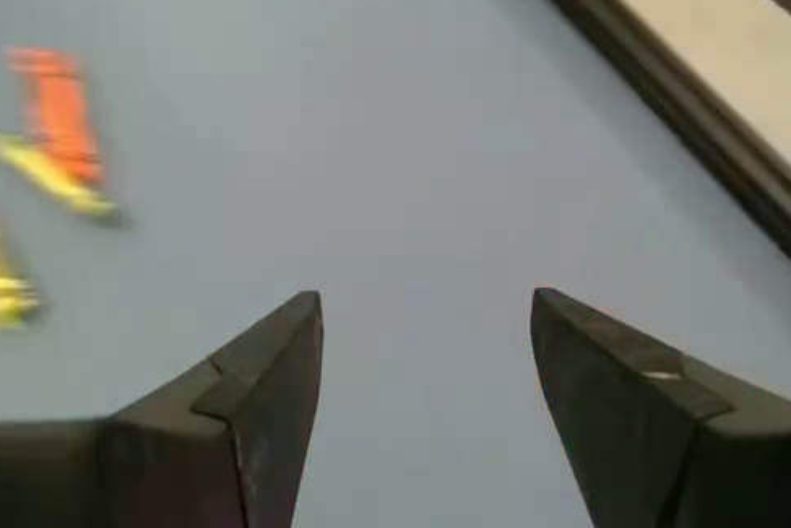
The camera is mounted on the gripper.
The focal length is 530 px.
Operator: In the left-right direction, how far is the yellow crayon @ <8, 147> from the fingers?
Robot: The lateral shift required before the jaws line up with the yellow crayon @ <8, 147> is 8.3 inches to the left.
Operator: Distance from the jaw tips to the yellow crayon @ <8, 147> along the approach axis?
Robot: The gripper's remaining advance to be level with the yellow crayon @ <8, 147> is 7.4 inches.
